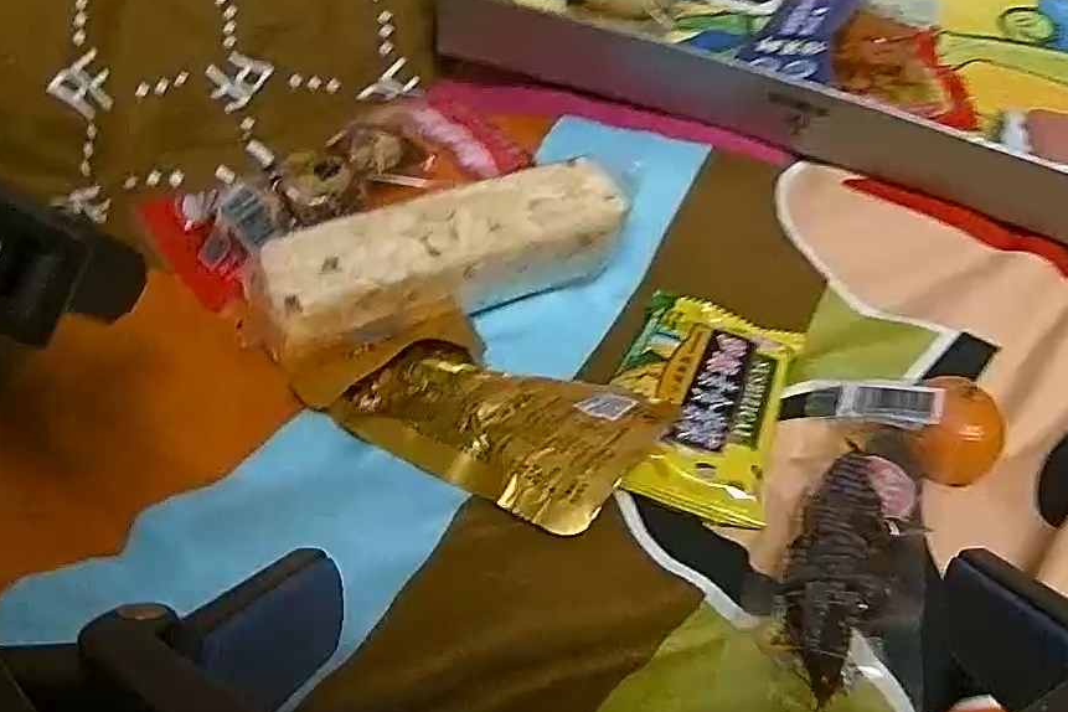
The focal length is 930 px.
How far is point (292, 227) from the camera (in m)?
0.293
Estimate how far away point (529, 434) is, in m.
0.240
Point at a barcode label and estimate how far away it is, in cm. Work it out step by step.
Position in the image: (876, 400)
Edge pixels: (840, 396), (942, 409)
Apparent span = √((942 − 840)² + (409 − 396)²) = 103 px
Actual span ≈ 3.3 cm
Depth = focal length × actual span ÷ apparent span = 930 × 3.3 ÷ 103 = 29.8 cm
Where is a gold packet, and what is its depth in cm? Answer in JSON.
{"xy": [545, 450], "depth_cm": 23.6}
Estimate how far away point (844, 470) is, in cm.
26.0
